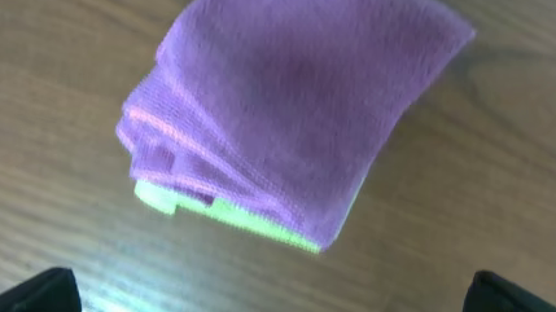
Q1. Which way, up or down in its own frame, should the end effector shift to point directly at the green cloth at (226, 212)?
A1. down

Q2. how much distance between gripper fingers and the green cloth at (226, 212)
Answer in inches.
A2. 6.8 in

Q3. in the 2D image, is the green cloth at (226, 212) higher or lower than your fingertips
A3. higher

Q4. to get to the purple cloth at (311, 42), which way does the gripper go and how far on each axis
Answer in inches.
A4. 1.0 in to the right, 0.8 in up, 6.1 in forward

